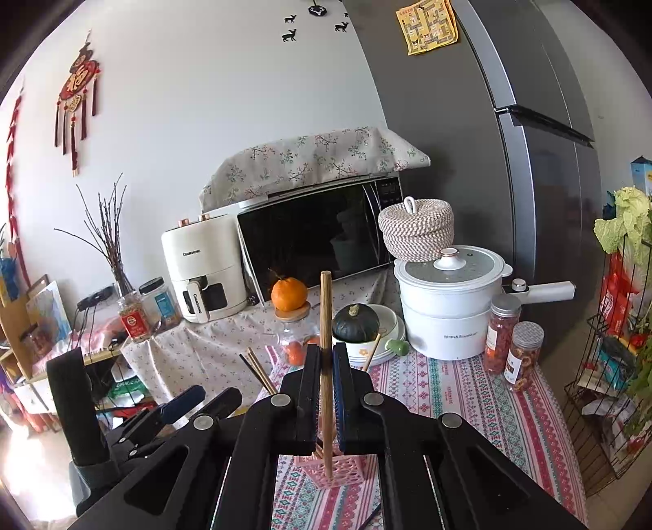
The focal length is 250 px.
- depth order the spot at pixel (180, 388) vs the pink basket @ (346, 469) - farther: The spot at pixel (180, 388).
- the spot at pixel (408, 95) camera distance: 64 cm.
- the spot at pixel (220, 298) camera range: 67 cm.
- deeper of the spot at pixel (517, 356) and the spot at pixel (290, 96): The spot at pixel (290, 96).
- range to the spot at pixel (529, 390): 31 cm.
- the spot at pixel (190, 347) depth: 67 cm.
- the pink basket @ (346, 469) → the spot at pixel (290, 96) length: 111 cm.
